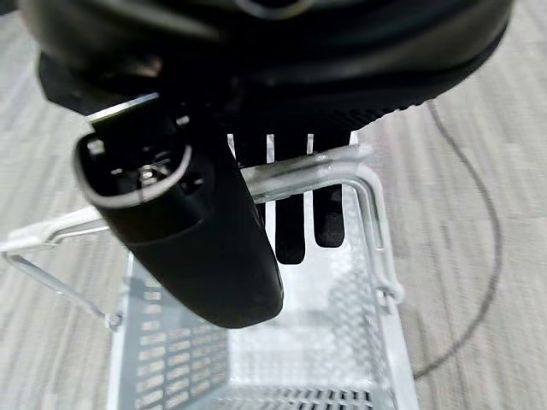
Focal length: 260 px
In this image, the depth of pixel (506, 279) is roughly 53.7 centimeters.
Judging by eye, pixel (456, 272) is 56.5 centimeters from the camera.
The image puts pixel (131, 281) at a depth of 28.0 centimeters.
The depth of pixel (226, 254) is 6.9 centimeters.
